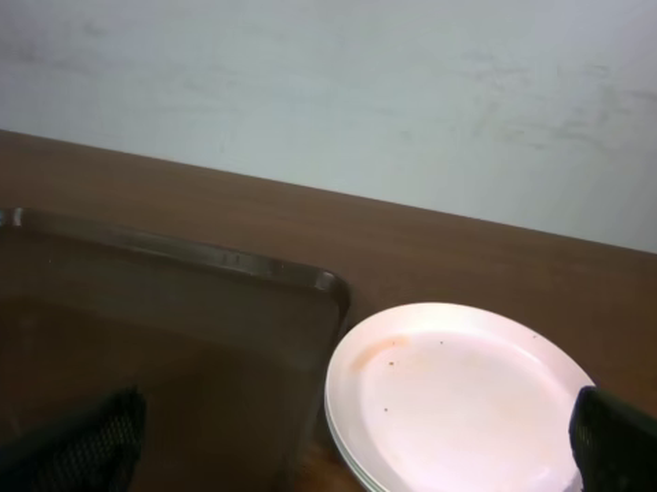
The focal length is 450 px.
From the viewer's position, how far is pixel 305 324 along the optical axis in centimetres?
37.8

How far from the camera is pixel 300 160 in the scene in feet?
2.083

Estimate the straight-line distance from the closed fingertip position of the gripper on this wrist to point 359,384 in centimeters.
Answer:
22.4

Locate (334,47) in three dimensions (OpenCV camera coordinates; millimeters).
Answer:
(9, -247, 550)

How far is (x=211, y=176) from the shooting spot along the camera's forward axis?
2.111 ft

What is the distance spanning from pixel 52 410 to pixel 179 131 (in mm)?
472

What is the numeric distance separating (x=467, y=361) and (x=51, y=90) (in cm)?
72.1

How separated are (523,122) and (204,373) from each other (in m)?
0.454

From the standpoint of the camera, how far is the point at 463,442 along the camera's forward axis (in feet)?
0.923

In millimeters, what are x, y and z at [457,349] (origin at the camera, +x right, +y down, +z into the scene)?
(104, 83, 351)

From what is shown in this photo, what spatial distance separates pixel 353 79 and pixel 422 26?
103 mm

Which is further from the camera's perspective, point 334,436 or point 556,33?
point 556,33

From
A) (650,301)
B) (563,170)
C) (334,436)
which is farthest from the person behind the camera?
(563,170)

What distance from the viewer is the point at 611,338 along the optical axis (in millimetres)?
394

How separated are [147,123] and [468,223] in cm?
49.3

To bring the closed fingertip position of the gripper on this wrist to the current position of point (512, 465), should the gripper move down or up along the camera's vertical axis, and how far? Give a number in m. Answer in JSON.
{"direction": "down", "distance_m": 0.103}

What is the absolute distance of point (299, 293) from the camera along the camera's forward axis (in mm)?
417

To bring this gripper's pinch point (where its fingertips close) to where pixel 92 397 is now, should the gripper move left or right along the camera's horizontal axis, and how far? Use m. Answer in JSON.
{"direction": "left", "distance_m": 0.159}

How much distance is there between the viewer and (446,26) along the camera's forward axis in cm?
50.3

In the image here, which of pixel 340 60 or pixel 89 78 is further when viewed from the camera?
pixel 89 78

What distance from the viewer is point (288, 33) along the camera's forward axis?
0.558 m

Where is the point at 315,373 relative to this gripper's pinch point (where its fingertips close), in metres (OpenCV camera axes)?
(-0.015, 0.060, 0.236)

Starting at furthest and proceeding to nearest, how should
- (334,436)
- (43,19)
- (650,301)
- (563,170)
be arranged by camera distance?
1. (43,19)
2. (563,170)
3. (650,301)
4. (334,436)

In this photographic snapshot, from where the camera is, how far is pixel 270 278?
1.422 feet

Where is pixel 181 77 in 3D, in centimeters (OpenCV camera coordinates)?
(-20.3, -23.5, 62.9)

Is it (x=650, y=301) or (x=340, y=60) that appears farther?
(x=340, y=60)

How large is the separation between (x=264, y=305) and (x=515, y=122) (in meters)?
0.374
